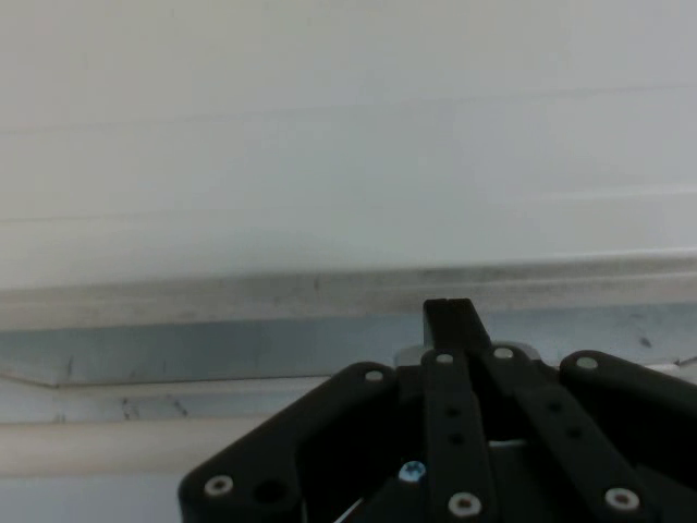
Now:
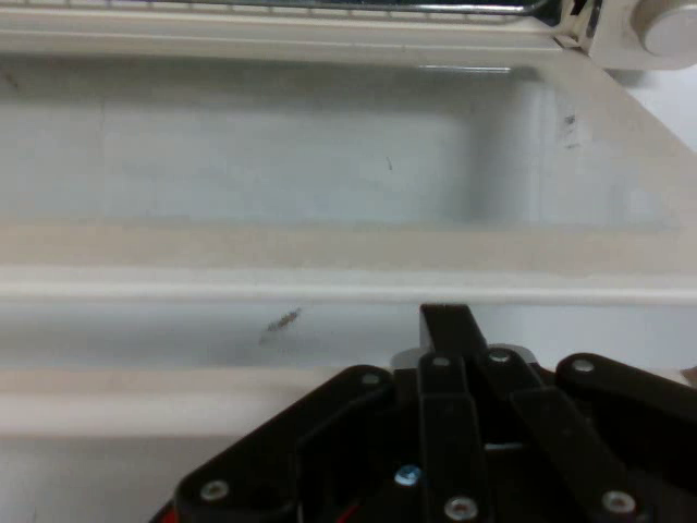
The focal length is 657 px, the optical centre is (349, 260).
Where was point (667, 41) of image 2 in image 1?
out of view
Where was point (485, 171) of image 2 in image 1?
hidden
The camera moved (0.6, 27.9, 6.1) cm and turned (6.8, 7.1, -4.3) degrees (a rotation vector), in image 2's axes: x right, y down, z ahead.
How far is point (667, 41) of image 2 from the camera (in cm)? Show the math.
Match in image 1: out of view, so can't triangulate
Depth by eye ≈ 36.9 cm
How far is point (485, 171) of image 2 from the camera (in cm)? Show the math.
Match in image 1: hidden, so can't triangulate
Depth by eye ≈ 42.7 cm
